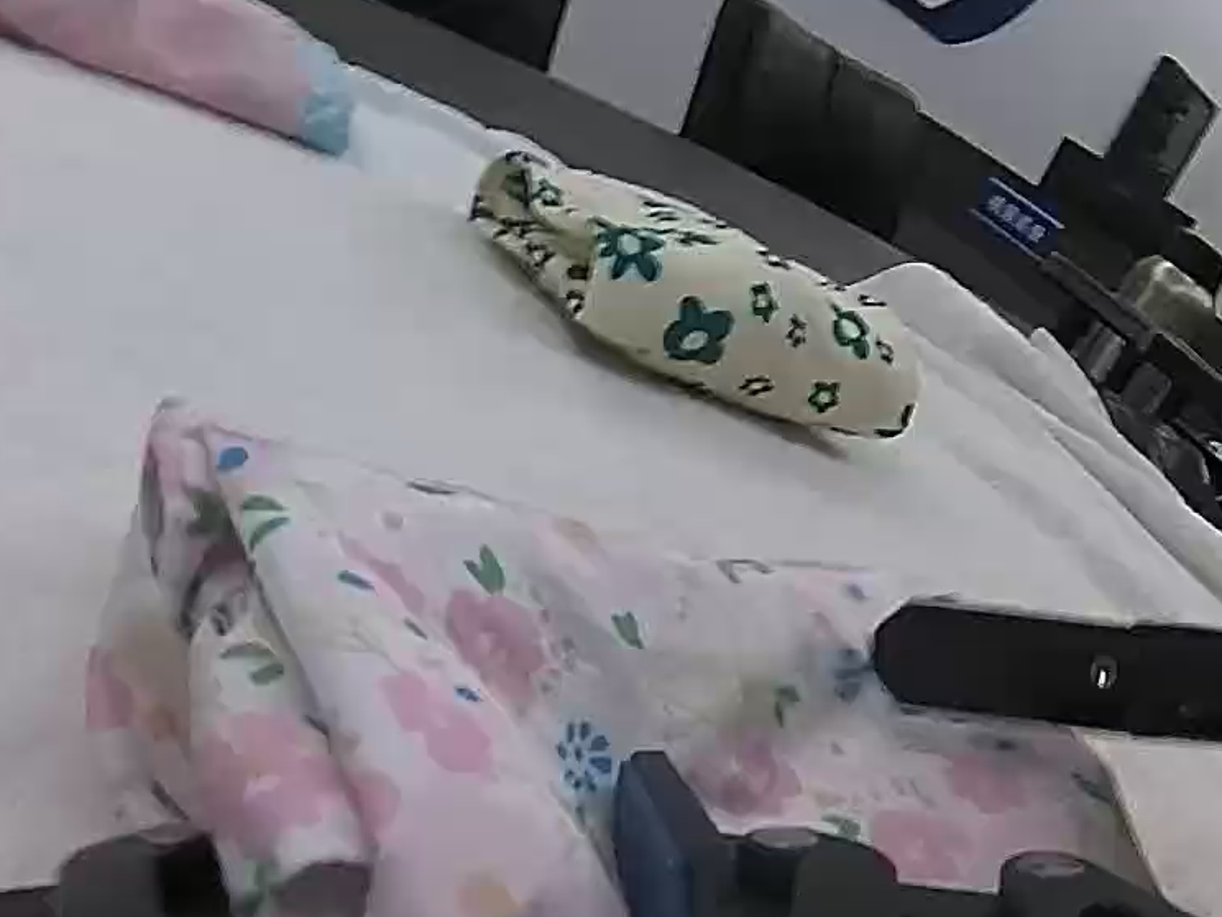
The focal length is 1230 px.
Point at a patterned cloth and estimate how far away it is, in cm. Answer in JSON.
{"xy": [639, 268], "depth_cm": 44.6}
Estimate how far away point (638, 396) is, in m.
0.46
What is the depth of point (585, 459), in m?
0.38
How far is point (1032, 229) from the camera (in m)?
2.89
